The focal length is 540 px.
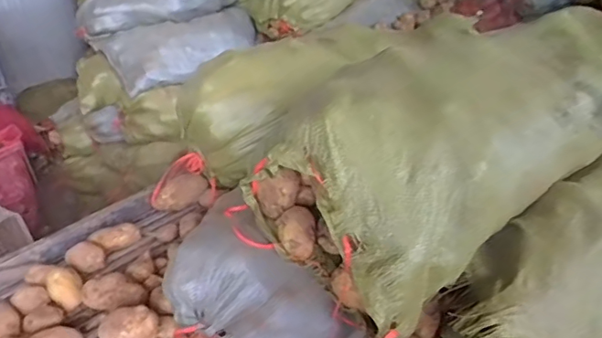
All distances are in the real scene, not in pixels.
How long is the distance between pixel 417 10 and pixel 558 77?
3.847ft

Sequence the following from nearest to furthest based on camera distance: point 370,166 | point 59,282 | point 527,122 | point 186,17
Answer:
point 370,166, point 527,122, point 59,282, point 186,17

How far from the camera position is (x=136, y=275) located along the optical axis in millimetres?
968

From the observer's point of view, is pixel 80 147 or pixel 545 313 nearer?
pixel 545 313

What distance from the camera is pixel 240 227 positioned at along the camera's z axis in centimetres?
76.7

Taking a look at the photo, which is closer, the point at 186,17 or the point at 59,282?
the point at 59,282

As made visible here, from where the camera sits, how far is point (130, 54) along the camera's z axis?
6.670 ft

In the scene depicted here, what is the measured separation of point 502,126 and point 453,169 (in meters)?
0.097

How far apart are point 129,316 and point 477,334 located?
19.38 inches

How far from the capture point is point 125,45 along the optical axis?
204.5 cm

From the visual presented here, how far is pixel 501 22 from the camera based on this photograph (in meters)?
1.773

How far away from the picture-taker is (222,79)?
1095 mm

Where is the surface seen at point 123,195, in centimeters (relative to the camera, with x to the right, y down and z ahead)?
(-72.0, 10.9, 213.3)

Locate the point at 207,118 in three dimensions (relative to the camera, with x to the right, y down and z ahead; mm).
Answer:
(-189, -102, 1069)

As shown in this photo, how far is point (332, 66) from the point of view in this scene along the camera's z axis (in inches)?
45.26

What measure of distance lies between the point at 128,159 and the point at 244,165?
129.0 centimetres

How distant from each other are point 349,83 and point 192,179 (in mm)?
587

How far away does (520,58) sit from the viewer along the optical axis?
30.86 inches

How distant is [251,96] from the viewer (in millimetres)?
1117

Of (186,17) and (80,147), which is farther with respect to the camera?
(80,147)

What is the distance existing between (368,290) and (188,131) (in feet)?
2.119

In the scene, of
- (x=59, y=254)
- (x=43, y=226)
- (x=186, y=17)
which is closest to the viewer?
(x=59, y=254)

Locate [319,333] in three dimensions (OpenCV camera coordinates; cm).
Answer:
(2.4, 21.6, 70.4)
